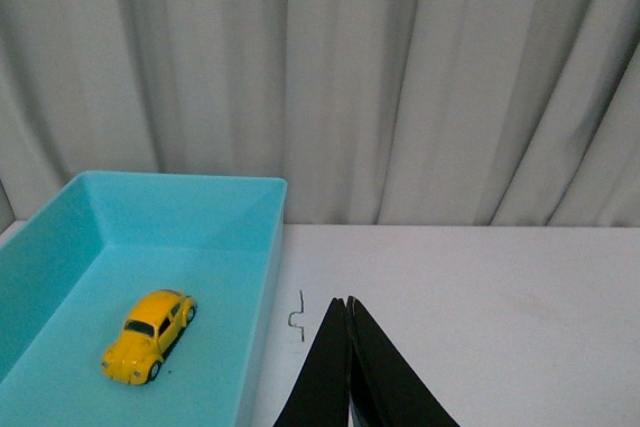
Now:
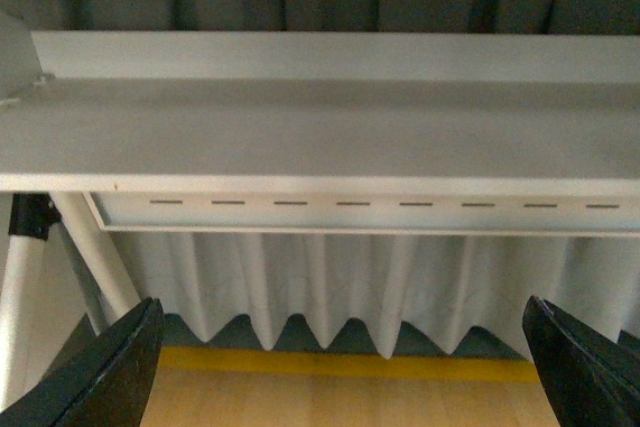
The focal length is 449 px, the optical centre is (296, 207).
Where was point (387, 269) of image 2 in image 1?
hidden
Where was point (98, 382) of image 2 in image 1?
on the gripper
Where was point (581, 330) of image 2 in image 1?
on the gripper
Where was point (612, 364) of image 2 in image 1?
on the gripper
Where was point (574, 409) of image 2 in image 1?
on the gripper
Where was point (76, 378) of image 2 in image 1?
on the gripper
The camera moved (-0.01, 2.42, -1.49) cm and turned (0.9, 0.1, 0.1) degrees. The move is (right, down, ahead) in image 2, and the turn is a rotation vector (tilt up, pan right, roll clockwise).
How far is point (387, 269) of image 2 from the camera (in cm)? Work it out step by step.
Same point in image 1: hidden, so can't triangulate
Depth ≈ 79.4 cm
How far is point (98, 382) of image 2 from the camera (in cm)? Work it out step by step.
Same point in image 1: it moves with the camera, so can't triangulate
Depth ≈ 7.3 cm
